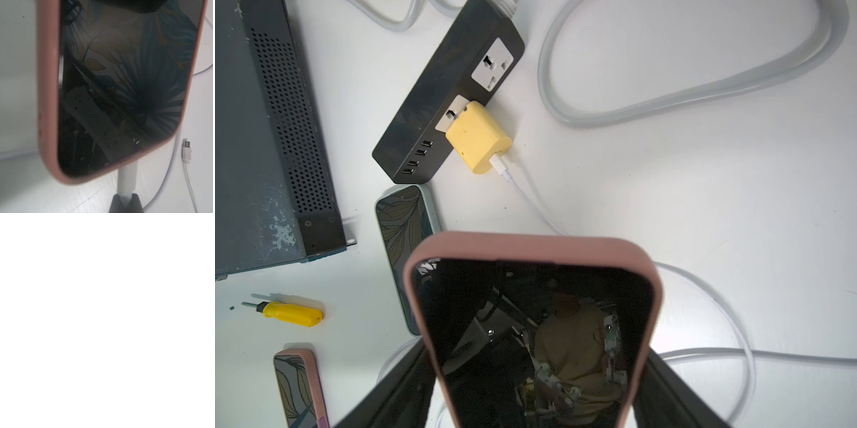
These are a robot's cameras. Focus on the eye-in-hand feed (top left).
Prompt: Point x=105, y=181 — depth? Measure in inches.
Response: About 6.7 in from the camera.

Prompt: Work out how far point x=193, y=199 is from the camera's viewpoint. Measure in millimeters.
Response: About 218 mm from the camera.

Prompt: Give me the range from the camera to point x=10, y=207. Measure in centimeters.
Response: 13.9 cm, roughly.

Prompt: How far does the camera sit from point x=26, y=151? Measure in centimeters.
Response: That's 14.6 cm.

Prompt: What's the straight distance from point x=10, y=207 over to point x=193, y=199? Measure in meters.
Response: The distance is about 0.198 m.

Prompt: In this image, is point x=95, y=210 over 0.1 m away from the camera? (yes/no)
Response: yes

